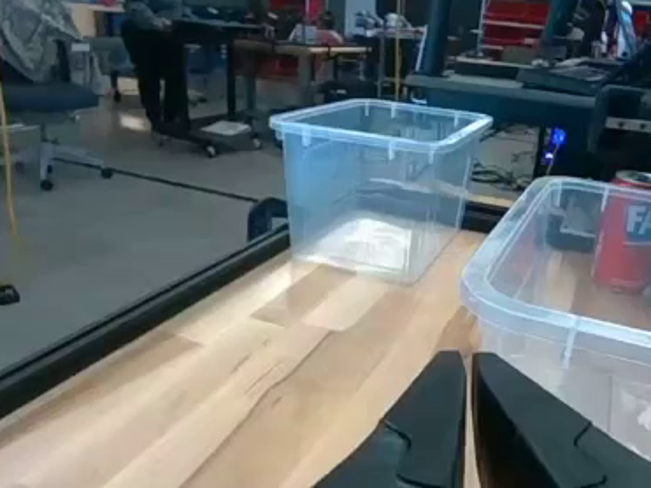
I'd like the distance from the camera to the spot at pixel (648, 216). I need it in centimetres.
about 37.6 cm
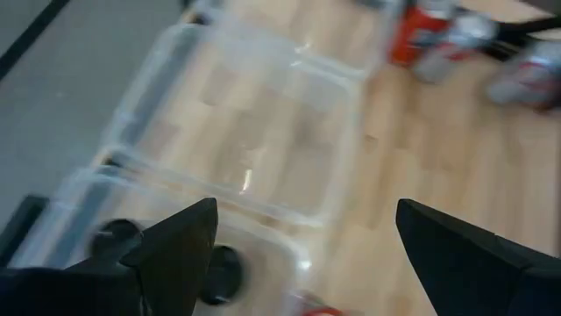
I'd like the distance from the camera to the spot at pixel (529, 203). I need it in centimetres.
about 50.2 cm
